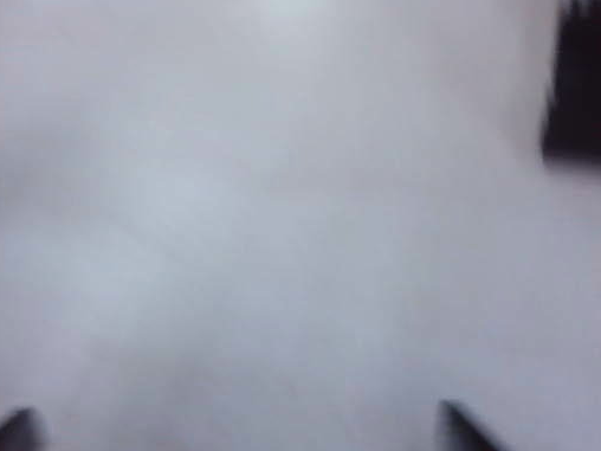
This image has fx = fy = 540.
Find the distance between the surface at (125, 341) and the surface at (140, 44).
roughly 144 millimeters
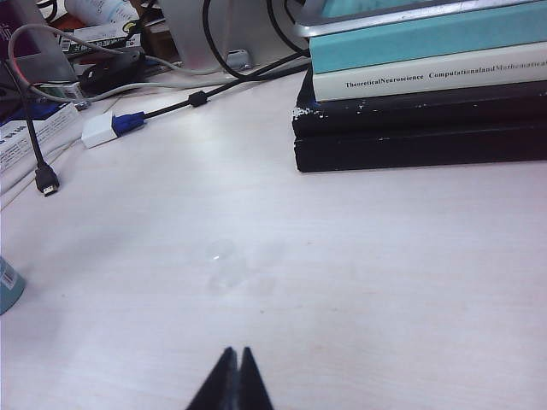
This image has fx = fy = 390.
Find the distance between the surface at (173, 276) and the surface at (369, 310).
roughly 140 millimeters
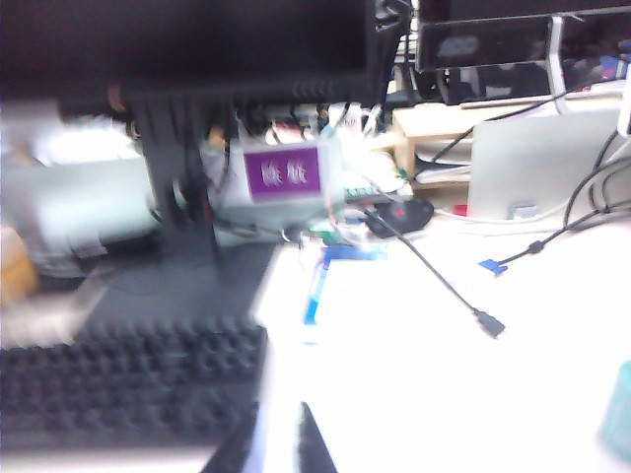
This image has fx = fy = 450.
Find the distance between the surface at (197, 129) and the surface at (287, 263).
roughly 222 millimeters
